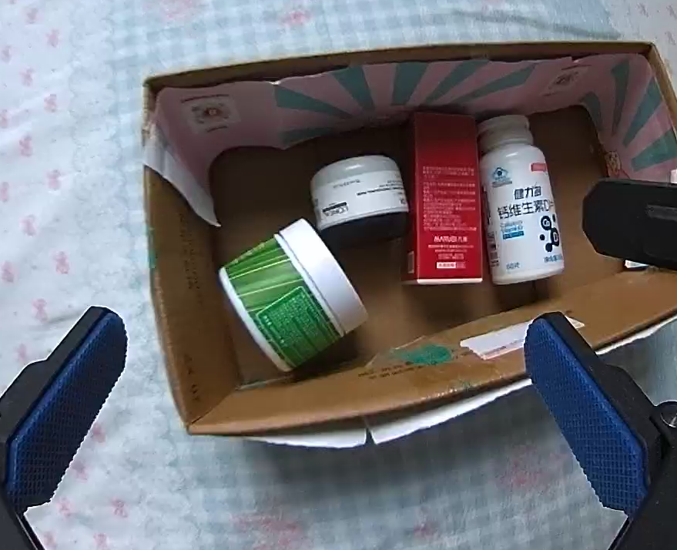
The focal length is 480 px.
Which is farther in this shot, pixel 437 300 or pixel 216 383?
pixel 437 300

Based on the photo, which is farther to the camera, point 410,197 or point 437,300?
point 437,300

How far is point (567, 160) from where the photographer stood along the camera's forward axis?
0.316 m

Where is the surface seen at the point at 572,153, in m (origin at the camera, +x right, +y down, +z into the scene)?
(0.177, -0.084, 0.317)

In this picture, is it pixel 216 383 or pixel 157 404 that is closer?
pixel 216 383

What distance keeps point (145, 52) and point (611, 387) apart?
34.2cm

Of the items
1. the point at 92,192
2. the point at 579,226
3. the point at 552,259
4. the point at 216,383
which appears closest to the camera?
the point at 216,383

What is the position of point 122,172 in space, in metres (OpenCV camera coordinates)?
(-0.147, -0.065, 0.292)

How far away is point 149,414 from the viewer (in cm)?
28.8

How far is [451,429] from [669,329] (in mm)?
202

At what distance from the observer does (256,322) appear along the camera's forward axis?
0.754ft

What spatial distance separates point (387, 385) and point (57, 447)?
16.2 cm

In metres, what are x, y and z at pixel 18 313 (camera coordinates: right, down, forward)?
(-0.224, 0.038, 0.280)

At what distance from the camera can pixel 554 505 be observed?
30.3 cm

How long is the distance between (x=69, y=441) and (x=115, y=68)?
29.4 cm

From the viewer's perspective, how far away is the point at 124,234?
0.955ft

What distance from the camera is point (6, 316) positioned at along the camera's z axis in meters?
0.279

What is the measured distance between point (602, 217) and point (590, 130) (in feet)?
0.882

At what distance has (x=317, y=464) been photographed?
0.965ft

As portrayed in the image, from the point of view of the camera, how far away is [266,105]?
0.239 meters

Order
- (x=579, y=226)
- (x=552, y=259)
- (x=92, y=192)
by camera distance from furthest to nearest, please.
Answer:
(x=579, y=226), (x=92, y=192), (x=552, y=259)

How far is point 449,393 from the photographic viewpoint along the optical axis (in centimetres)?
20.7
